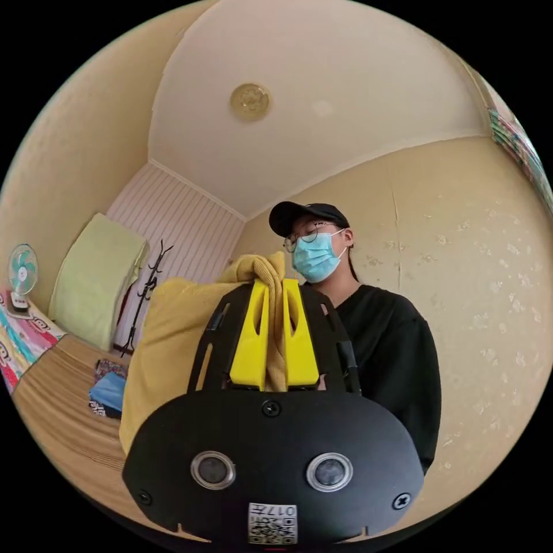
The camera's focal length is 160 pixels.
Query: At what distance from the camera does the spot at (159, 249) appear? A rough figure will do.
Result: Approximately 197 cm.
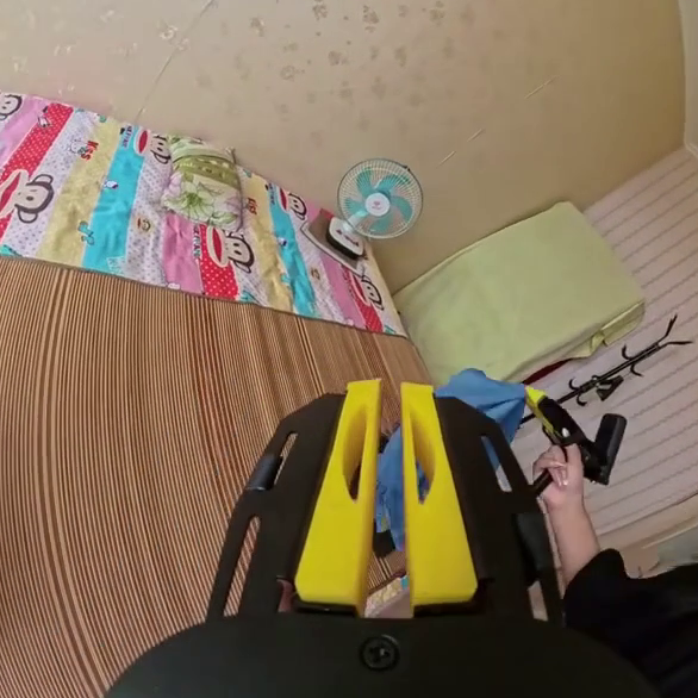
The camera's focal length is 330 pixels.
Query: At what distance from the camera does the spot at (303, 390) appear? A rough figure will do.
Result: Approximately 79 cm.
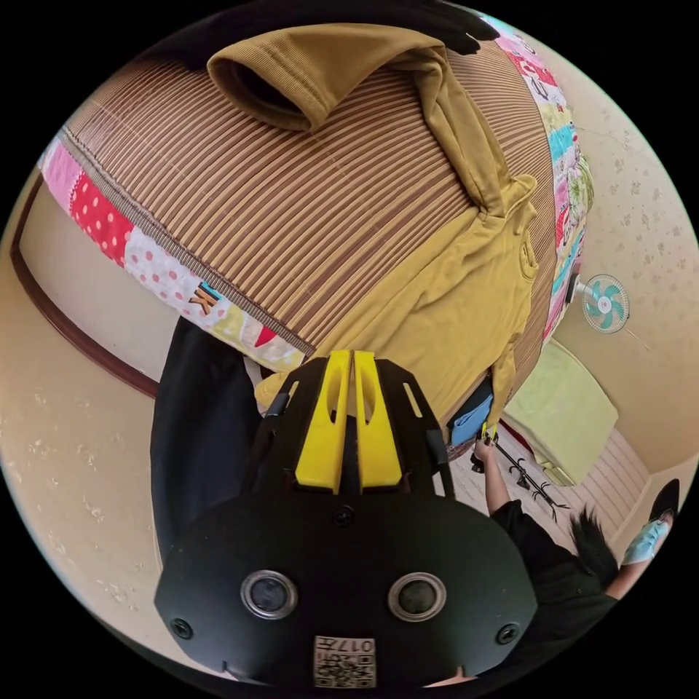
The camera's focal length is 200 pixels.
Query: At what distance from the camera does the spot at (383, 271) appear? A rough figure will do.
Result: Approximately 28 cm.
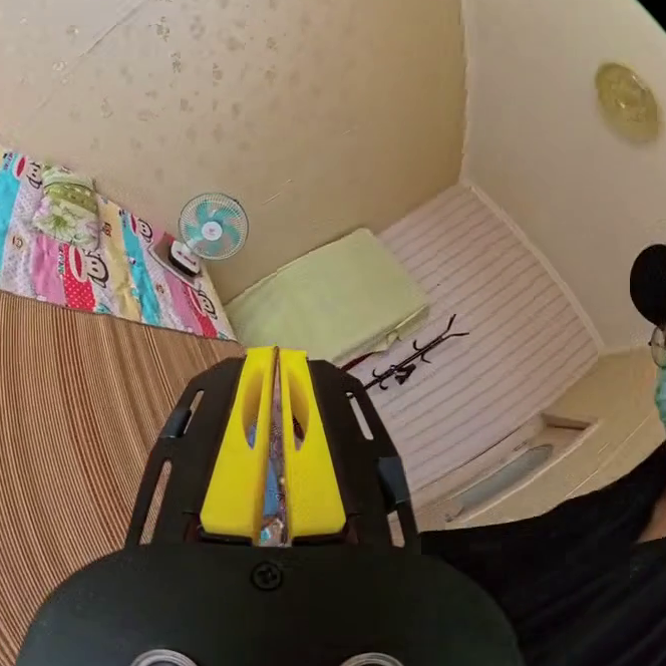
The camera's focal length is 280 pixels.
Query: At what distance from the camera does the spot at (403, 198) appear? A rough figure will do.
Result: Approximately 236 cm.
